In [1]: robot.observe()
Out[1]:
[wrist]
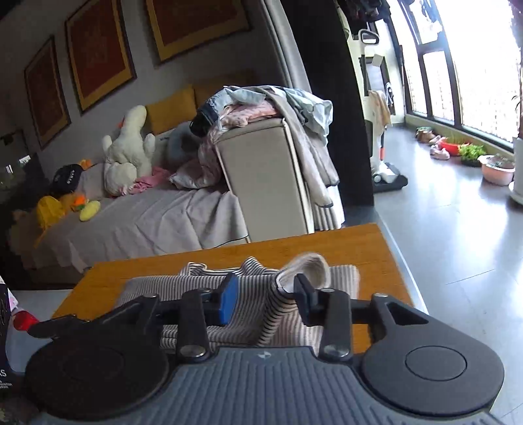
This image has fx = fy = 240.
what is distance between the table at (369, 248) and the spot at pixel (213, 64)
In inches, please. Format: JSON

{"value_in": 61.5}

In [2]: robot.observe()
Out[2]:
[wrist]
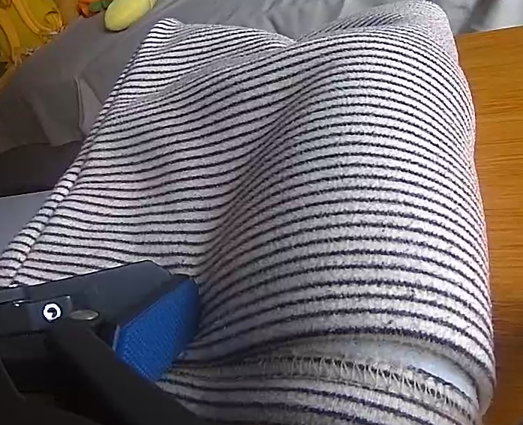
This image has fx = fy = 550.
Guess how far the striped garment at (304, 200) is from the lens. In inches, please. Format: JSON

{"value_in": 5.4}

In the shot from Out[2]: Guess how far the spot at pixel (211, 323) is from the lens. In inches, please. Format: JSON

{"value_in": 5.1}

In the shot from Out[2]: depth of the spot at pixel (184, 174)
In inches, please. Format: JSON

{"value_in": 7.2}

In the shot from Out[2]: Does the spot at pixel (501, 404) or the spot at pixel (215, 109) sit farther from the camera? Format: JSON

{"value": "spot at pixel (215, 109)"}

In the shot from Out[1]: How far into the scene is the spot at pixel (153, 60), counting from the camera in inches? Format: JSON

{"value_in": 52.6}

